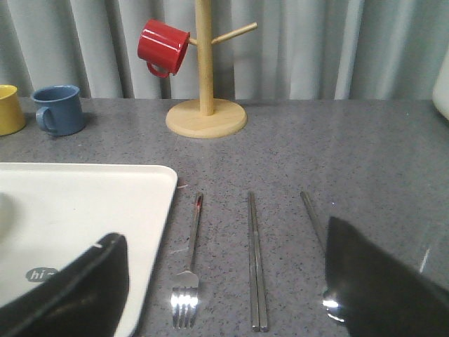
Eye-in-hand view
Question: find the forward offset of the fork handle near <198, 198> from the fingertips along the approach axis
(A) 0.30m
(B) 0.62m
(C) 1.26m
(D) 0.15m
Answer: A

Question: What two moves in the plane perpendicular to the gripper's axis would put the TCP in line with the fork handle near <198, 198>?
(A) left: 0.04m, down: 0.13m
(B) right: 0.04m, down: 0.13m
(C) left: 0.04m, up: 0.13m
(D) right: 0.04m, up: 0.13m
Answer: A

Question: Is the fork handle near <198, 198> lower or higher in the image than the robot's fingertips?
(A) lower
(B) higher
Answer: B

